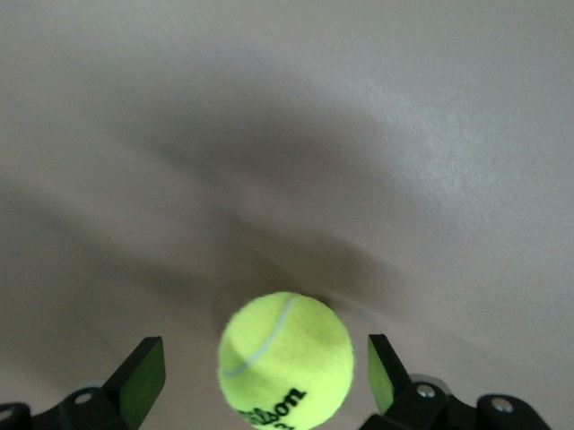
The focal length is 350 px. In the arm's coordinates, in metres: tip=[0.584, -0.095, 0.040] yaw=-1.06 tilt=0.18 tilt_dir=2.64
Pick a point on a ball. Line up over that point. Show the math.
Ball: pixel (287, 359)
Going straight down, the gripper lands at: (266, 342)
Offset right in the image: about 0.011 m
Offset up in the image: about -0.003 m
Image right, in the arm's axes = (cos(yaw), sin(yaw)) = (cos(-1.06), sin(-1.06)) = (0.489, -0.872)
Image up, in the arm's axes = (-sin(yaw), cos(yaw)) = (0.872, 0.489)
Move = offset right * image right + offset up * image up = 0.011 * (0.489, -0.872) + (-0.003) * (0.872, 0.489) = (0.003, -0.011) m
New position = tip + move = (0.584, -0.095) + (0.003, -0.011) = (0.587, -0.106) m
Length of the move = sqrt(0.003^2 + (-0.011)^2) = 0.011 m
Lined up to begin with (within 0.02 m)? 0.011 < 0.02, so yes
